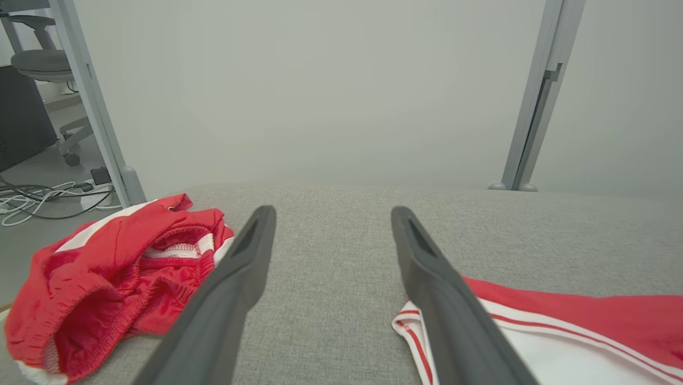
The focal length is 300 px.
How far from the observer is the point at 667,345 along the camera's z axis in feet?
0.59

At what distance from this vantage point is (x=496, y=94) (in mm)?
626

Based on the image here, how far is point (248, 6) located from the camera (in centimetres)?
61.2

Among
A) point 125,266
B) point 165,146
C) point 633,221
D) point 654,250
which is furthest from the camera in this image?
point 165,146

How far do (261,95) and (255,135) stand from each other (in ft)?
0.34

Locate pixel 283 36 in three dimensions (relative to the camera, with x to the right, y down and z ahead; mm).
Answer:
(-122, -327, 631)

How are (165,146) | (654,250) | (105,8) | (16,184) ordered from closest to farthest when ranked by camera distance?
(654,250)
(105,8)
(165,146)
(16,184)

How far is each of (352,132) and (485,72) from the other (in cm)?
30.4

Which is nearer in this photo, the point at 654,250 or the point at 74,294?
the point at 74,294

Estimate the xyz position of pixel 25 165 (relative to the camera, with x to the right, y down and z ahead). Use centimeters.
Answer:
(-160.5, -13.6, 146.3)

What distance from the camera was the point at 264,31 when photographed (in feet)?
2.07

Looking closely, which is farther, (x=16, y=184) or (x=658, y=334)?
(x=16, y=184)

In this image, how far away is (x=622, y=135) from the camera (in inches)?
24.68

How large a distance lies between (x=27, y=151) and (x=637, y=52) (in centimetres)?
237.5

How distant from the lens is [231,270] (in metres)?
0.08

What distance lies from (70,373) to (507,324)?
29.1 cm

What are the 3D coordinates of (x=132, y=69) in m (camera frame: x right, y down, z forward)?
(-0.502, -0.296, 0.714)

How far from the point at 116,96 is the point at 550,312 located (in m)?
0.96

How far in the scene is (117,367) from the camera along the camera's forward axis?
19.9cm

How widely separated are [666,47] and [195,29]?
945mm

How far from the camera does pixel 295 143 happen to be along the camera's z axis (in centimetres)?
74.6

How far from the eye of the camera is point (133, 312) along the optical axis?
212 millimetres
